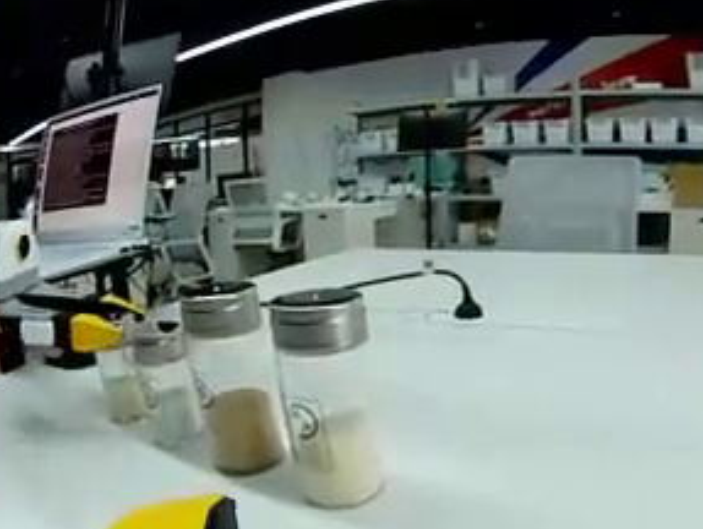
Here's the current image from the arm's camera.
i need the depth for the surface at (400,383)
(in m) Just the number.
0.468
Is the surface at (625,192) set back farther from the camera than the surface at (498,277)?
yes
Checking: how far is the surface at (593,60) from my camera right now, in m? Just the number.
4.700
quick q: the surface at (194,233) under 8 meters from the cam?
yes
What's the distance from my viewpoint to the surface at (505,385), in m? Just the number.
0.434
